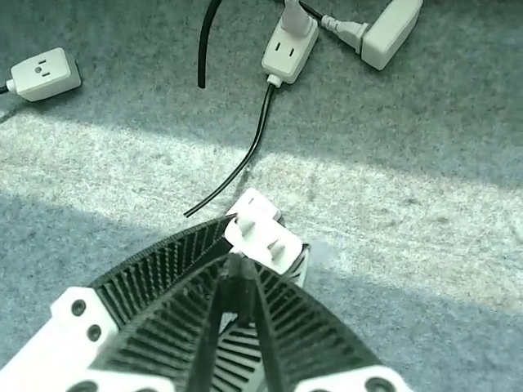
Q: I'd like the real length of the plug near (x=46, y=75), please.
A: 57 mm
